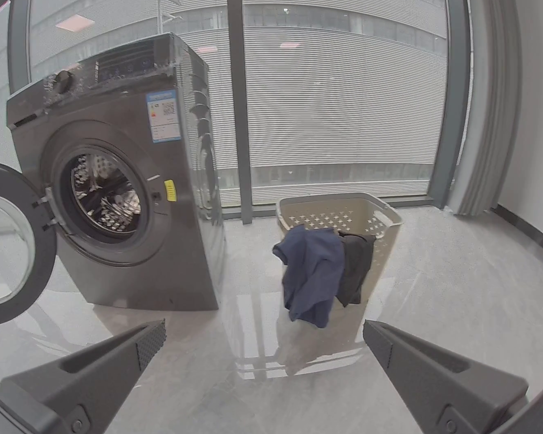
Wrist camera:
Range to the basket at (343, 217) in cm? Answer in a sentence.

From the look of it, the basket at (343, 217) is 82.0 cm from the camera.

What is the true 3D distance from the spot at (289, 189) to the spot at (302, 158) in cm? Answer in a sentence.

A straight line from the spot at (289, 189) to the spot at (302, 158) would be 22.0 cm long.

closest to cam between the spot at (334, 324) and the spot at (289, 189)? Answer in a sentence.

In this photo, of the spot at (334, 324) and the spot at (289, 189), the one closer to the camera is the spot at (334, 324).

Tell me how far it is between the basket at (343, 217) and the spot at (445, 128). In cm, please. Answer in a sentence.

The basket at (343, 217) and the spot at (445, 128) are 126.8 cm apart.

